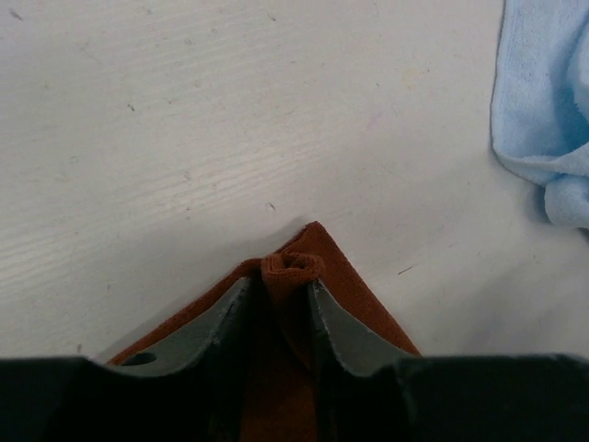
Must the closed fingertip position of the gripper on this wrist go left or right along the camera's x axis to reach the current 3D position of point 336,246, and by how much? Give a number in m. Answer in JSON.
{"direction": "right", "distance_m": 0.026}

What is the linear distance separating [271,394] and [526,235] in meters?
0.18

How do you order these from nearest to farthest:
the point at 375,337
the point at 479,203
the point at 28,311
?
the point at 375,337, the point at 28,311, the point at 479,203

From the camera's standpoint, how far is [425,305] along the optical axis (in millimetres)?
201

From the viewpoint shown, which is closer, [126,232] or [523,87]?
[126,232]

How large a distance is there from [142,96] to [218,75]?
0.04m

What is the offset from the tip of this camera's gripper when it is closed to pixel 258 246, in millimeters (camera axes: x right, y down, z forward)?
(-12, -14, 23)

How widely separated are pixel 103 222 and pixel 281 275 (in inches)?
3.10

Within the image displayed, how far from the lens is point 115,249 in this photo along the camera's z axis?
152 millimetres

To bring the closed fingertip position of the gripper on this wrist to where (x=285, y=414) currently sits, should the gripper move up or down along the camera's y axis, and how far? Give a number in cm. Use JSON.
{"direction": "down", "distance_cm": 6.5}

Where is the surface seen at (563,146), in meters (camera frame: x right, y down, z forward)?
(0.166, -0.049, 0.223)

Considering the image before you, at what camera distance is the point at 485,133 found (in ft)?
0.71

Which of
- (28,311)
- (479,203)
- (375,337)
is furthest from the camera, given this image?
(479,203)

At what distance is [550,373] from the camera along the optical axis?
0.112 feet

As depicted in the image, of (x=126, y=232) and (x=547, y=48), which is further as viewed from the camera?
(x=547, y=48)

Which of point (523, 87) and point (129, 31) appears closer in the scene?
point (129, 31)

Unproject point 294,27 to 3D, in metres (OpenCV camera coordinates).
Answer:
(-0.003, -0.099, 0.180)

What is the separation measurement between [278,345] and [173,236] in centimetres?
6.9

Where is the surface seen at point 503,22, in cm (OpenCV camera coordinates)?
(12.7, -12.6, 22.2)

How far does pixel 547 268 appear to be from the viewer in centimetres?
23.1

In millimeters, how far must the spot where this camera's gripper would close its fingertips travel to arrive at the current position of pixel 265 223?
36

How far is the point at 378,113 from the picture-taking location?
0.19m

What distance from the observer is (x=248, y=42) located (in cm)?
17.2

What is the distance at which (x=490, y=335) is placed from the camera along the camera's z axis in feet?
0.70

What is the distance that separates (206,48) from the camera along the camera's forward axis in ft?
0.54

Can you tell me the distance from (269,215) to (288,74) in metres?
0.07
